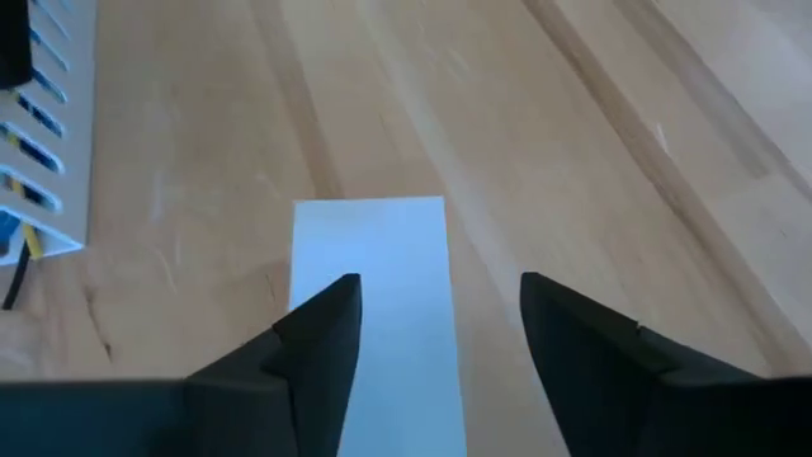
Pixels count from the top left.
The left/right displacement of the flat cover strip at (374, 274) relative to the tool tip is 0.8 inches left.
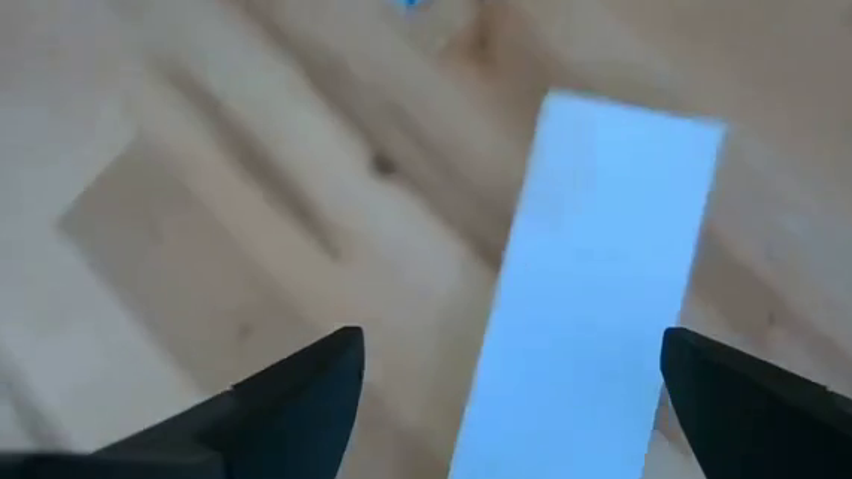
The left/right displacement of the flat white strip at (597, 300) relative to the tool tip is 1.0 inches right.
